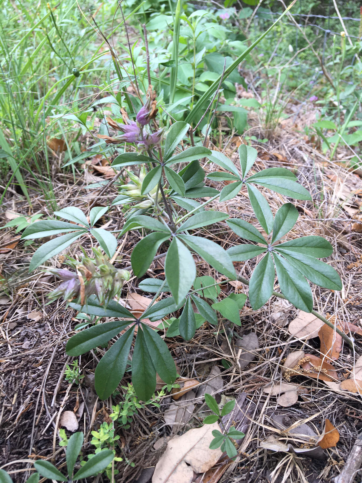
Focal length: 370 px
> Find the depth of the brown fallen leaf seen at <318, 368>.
Roughly 29.6 cm
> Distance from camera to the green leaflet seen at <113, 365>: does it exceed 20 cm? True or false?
True
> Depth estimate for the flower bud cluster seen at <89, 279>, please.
Roughly 22.6 cm
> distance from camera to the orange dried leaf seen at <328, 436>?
Roughly 26.2 cm
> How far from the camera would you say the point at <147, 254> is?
Roughly 21.8 cm
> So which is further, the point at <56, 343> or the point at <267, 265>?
The point at <56, 343>
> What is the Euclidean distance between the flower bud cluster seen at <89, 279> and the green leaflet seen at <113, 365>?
Roughly 6.4 cm
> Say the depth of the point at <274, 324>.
Roughly 32.7 cm
